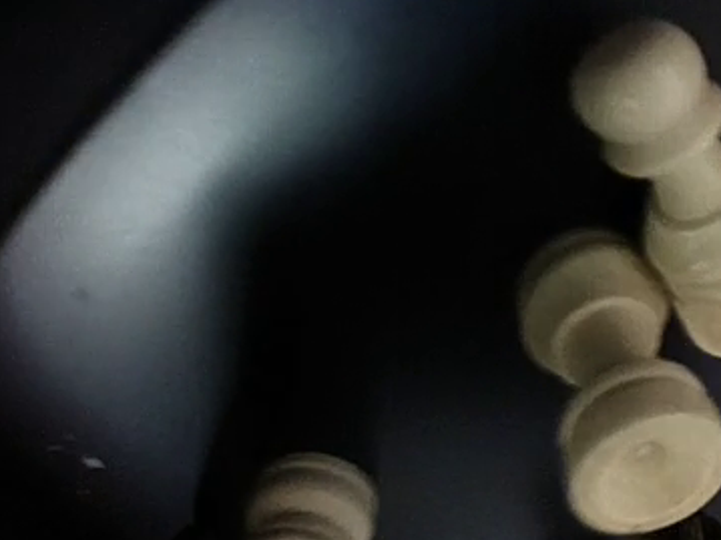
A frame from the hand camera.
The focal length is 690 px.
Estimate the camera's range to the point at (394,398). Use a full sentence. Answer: The point at (394,398) sits 0.085 metres from the camera.
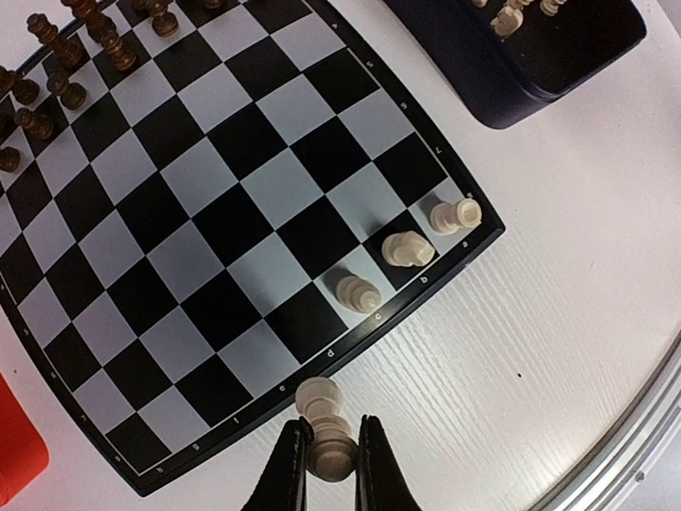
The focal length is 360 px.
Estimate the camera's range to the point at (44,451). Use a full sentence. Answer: The point at (44,451) sits 0.171 metres from the camera.
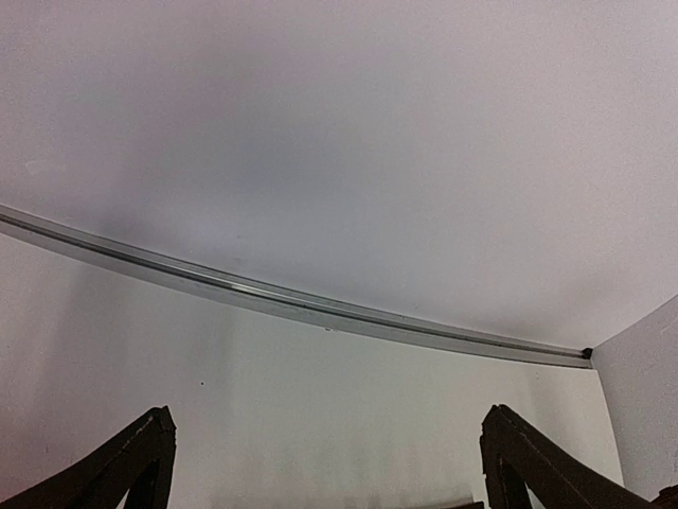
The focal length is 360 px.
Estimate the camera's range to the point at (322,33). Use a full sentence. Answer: The point at (322,33) sits 0.198 metres from the camera.
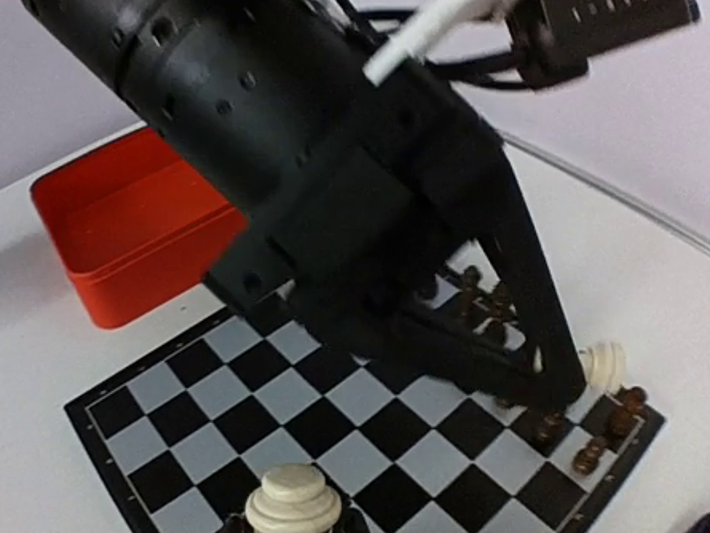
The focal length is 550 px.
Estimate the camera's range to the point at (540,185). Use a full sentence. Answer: The point at (540,185) sits 0.507 metres from the camera.
